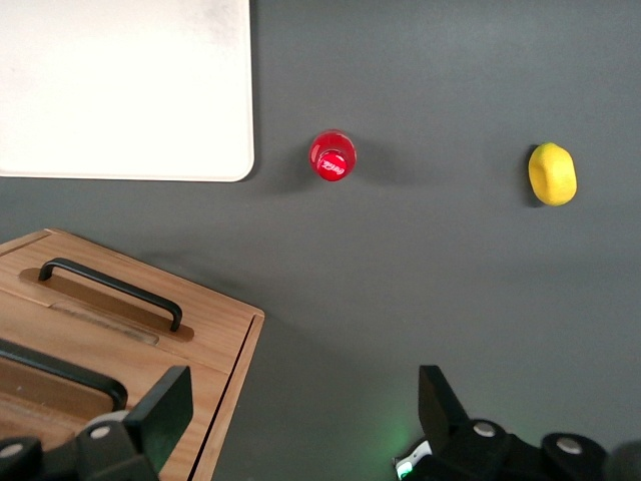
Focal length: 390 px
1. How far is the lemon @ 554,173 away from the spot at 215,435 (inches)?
They're about 19.2 in apart.
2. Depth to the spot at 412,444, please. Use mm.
Depth: 681 mm.
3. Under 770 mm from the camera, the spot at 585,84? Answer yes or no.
Yes
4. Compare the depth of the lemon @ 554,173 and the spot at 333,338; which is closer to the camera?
That's the lemon @ 554,173.
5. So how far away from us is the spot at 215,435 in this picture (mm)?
About 354 mm from the camera.
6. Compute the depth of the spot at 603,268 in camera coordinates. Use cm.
57.8 cm or so.
